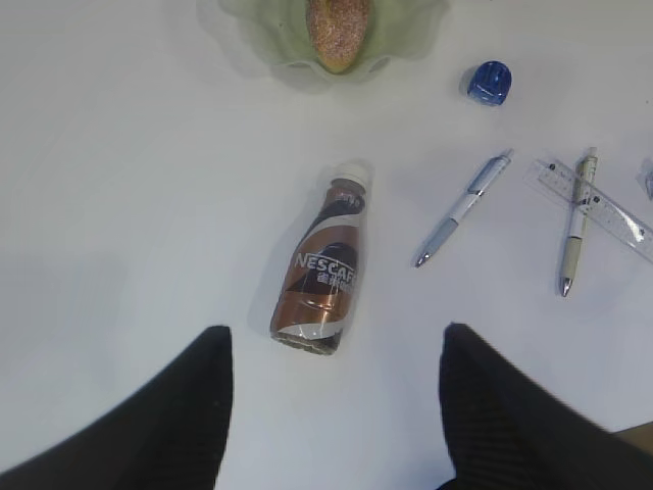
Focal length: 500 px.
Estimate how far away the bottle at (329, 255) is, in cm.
40.8
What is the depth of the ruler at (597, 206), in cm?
50.0
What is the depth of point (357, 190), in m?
0.44
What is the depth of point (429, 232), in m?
0.46
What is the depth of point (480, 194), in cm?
46.5
